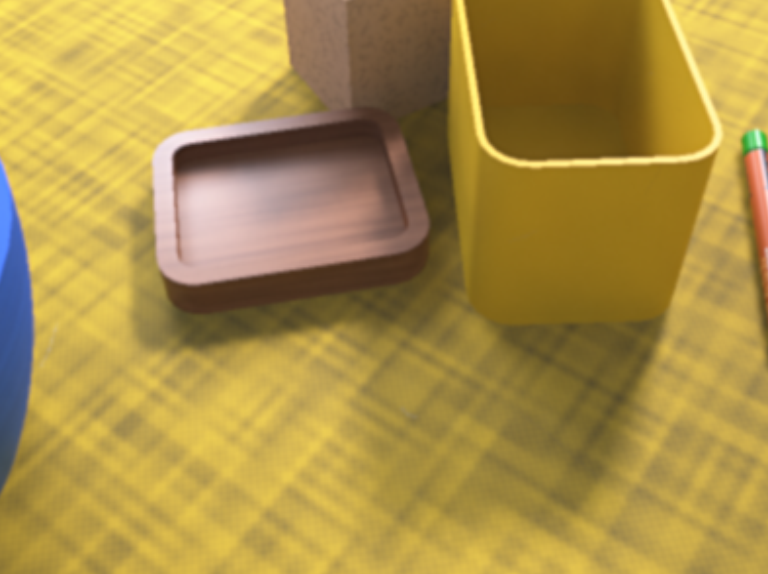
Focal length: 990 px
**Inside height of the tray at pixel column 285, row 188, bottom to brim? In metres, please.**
0.008

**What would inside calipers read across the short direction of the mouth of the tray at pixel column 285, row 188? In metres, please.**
0.058

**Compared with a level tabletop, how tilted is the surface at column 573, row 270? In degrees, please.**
90

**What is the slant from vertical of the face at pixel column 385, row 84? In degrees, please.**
0

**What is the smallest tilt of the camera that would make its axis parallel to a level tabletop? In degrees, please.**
50

